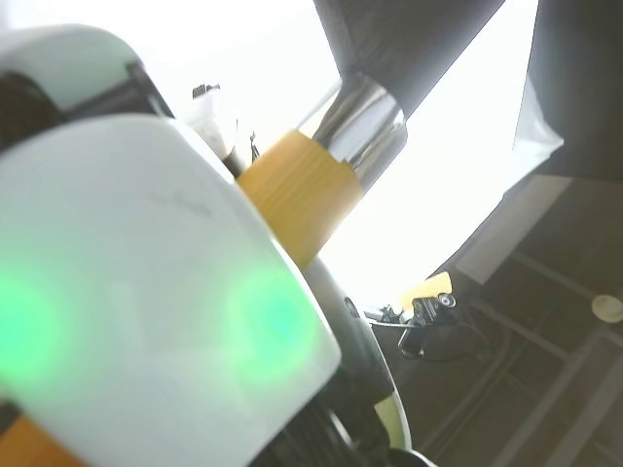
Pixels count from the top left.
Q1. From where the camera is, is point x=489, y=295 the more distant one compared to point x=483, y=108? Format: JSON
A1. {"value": true}

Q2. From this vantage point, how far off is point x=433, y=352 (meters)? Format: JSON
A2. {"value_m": 2.48}

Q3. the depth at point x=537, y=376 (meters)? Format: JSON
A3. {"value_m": 2.06}

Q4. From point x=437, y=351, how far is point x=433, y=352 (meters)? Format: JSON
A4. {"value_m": 0.03}

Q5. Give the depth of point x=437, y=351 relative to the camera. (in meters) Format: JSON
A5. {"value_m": 2.47}

